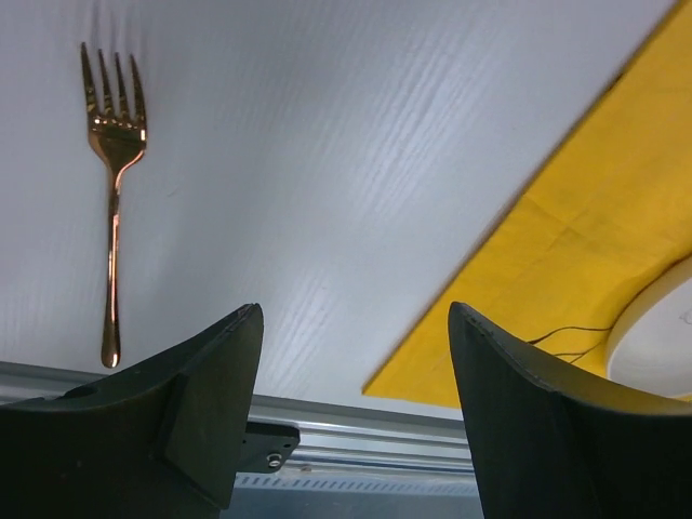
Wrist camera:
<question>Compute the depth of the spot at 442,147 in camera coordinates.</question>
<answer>21.5 cm from the camera.</answer>
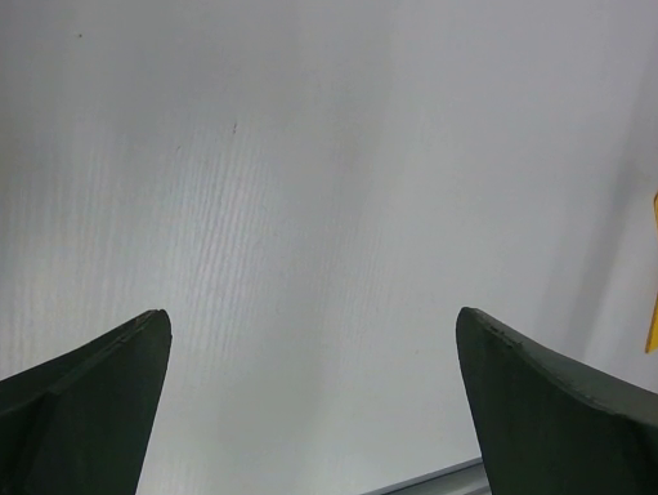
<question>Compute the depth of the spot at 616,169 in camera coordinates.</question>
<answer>51.9 cm from the camera.</answer>
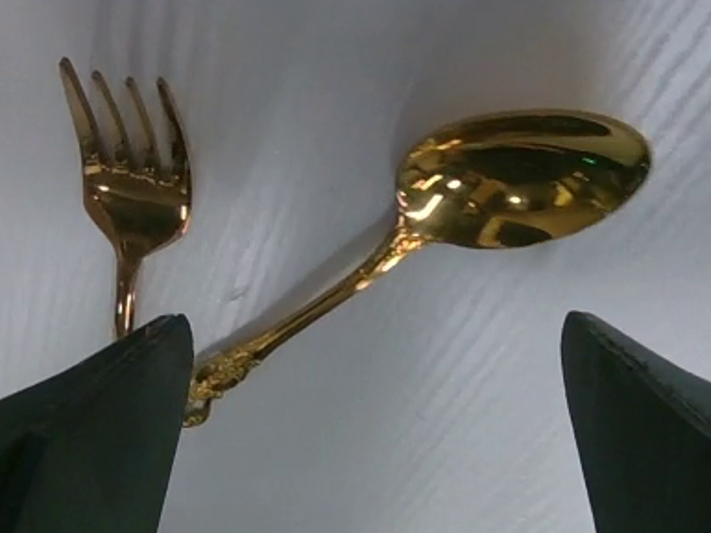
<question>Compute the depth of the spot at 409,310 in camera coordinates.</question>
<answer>17.2 cm from the camera.</answer>
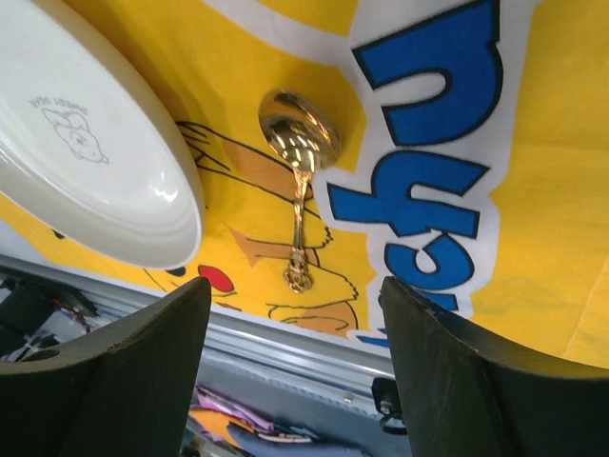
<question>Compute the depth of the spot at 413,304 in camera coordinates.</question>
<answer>11.0 cm from the camera.</answer>
